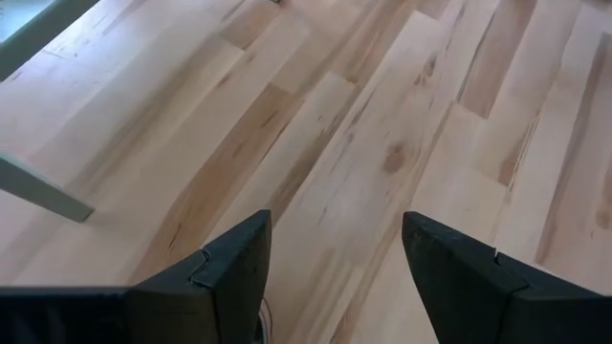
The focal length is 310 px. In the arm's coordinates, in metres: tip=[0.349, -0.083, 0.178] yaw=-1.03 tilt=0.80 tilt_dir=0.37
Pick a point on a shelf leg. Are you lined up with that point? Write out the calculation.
Shelf leg: pixel (48, 191)
Where the gripper would land if lowered straight down: (287, 281)
Error right in the picture: about -0.173 m
Error up in the picture: about 0.052 m
Picture right, in the arm's axes = (cos(yaw), sin(yaw)) = (cos(-1.03), sin(-1.03)) = (0.515, -0.857)
Picture up, in the arm's axes = (-sin(yaw), cos(yaw)) = (0.857, 0.515)
Move = error right * picture right + error up * picture up = -0.173 * (0.515, -0.857) + 0.052 * (0.857, 0.515) = (-0.045, 0.175) m
New position = tip + move = (0.349, -0.083) + (-0.045, 0.175) = (0.304, 0.092) m
Distance to move = sqrt((-0.045)^2 + 0.175^2) = 0.181 m
Lined up (within 0.02 m)? 0.181 >= 0.02, so no
